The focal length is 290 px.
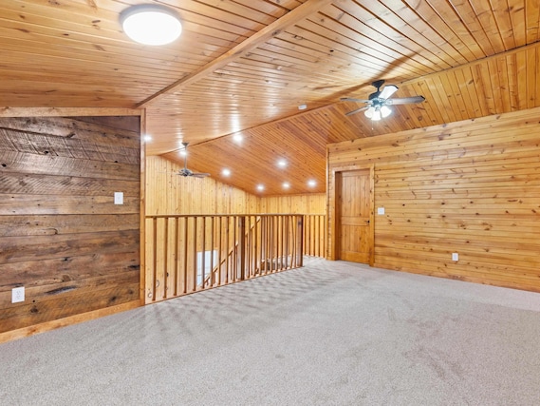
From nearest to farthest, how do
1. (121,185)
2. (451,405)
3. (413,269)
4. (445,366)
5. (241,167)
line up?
(451,405), (445,366), (121,185), (413,269), (241,167)

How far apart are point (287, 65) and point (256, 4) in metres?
1.02

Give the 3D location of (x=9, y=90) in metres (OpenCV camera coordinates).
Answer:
(-1.93, -0.83, 2.14)

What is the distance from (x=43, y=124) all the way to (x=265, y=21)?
220 centimetres

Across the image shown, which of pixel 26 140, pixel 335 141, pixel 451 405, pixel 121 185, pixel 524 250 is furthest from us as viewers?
pixel 335 141

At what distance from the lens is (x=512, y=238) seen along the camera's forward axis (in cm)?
415

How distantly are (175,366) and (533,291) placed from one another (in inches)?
182

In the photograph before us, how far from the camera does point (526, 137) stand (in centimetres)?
406

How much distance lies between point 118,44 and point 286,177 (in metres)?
6.63

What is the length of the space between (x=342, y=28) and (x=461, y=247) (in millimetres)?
3941

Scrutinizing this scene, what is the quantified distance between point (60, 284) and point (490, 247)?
541 cm

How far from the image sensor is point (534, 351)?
2.32m

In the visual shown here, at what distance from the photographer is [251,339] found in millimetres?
2453

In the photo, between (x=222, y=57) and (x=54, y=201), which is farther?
(x=54, y=201)

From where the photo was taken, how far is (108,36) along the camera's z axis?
5.56ft

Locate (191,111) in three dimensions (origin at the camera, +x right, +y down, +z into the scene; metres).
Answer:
(-1.06, -1.22, 3.92)

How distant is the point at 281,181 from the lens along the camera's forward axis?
8693 millimetres

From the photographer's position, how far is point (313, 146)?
20.7ft

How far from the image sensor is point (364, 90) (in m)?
3.89

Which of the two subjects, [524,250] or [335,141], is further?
[335,141]

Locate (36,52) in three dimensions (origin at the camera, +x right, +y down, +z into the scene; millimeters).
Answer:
(-1380, -887, 1713)

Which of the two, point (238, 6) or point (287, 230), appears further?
point (287, 230)

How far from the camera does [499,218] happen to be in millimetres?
4248
